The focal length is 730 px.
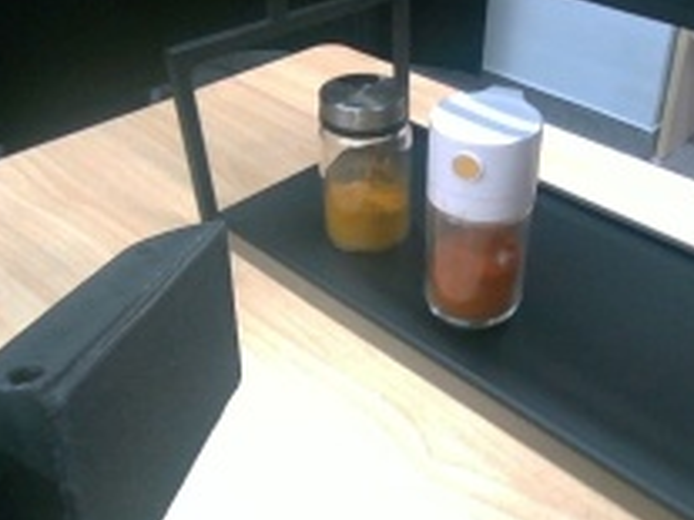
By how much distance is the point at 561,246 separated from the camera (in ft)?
1.648

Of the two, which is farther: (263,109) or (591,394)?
(263,109)

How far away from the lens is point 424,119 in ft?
2.307

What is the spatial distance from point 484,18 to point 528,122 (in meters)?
1.749

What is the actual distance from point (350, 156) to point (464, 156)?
117 mm

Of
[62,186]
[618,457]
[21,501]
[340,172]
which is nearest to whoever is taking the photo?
[21,501]

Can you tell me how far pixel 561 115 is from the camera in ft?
6.425

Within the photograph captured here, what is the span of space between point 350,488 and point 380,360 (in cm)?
8.6

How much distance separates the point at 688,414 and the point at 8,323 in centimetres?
40.7

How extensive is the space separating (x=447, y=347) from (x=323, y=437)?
86 millimetres

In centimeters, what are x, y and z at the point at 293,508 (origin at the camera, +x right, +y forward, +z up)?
(-2.4, 37.4, -12.0)

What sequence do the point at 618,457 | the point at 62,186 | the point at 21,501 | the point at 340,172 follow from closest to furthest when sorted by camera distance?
the point at 21,501 → the point at 618,457 → the point at 340,172 → the point at 62,186

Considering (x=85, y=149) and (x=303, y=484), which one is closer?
(x=303, y=484)

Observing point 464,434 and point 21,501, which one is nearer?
point 21,501

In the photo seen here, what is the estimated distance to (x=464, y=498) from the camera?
369 mm

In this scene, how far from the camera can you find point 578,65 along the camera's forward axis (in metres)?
1.880

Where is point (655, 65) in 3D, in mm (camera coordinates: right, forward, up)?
(777, 1719, 492)

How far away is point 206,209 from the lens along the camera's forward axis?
54.3cm

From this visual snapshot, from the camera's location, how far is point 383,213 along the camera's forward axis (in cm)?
48.7

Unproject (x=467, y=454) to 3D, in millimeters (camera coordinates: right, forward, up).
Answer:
(64, 388, -102)

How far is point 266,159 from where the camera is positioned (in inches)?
25.14

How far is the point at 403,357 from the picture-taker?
0.448 metres
